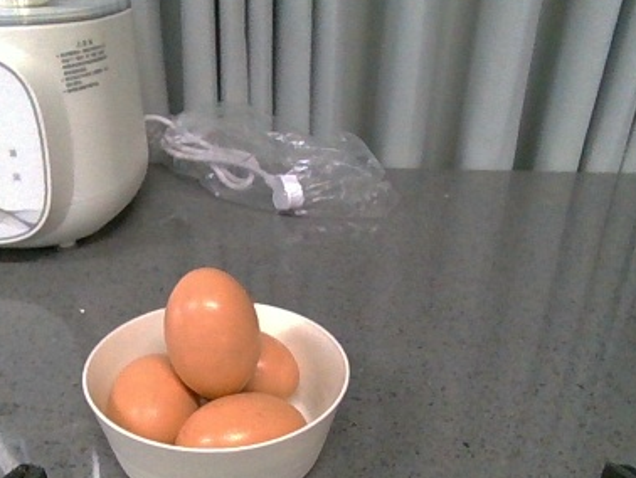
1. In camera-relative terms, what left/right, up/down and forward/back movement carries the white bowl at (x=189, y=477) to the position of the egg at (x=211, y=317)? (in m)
0.007 right, 0.064 up and 0.019 forward
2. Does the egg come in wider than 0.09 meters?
No
